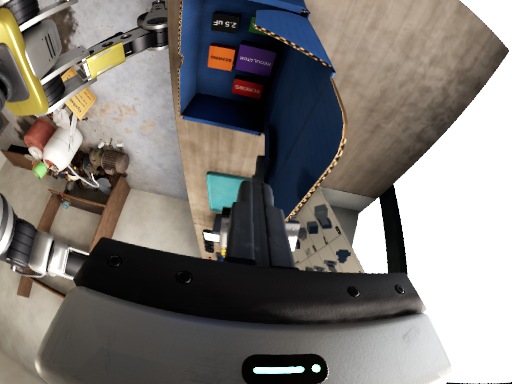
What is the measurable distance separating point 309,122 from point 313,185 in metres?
0.06

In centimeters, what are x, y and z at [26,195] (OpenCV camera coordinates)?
(-322.9, 4.9, 206.0)

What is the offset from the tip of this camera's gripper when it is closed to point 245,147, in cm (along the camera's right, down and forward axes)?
(-2.2, -10.2, 35.4)

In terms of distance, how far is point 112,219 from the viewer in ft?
6.85

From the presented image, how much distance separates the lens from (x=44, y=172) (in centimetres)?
179.7

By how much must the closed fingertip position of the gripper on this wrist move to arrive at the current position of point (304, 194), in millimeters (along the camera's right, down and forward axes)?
(36, 0, 8)

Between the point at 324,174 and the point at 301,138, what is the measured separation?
5.9 centimetres

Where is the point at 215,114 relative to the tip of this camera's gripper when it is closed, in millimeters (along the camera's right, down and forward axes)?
(-66, -132, 213)

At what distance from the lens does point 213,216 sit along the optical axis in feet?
2.79

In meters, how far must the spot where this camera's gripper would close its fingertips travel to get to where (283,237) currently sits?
0.06

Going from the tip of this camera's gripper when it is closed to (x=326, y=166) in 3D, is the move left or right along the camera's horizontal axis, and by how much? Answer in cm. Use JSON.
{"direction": "right", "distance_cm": 4.4}

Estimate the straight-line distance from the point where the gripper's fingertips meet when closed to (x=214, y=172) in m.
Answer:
0.46

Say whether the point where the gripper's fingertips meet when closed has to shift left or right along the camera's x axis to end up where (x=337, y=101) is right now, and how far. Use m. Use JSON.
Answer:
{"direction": "right", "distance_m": 0.051}

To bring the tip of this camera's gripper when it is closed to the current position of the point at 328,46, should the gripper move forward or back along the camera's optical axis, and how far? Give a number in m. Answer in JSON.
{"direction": "forward", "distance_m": 0.131}

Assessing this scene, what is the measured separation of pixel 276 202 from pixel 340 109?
131 millimetres

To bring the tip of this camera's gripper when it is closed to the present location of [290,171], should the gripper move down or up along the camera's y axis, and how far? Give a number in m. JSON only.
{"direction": "up", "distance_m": 0.020}

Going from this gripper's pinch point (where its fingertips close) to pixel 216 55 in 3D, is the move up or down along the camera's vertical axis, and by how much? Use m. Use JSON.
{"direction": "up", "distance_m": 0.211}

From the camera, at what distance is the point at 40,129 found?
1.45 metres

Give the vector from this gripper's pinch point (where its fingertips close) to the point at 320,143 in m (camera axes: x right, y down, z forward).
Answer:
(0.044, -0.034, -0.008)

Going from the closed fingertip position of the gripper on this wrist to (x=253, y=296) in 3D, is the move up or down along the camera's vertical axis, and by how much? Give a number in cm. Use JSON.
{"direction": "down", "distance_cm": 2.5}
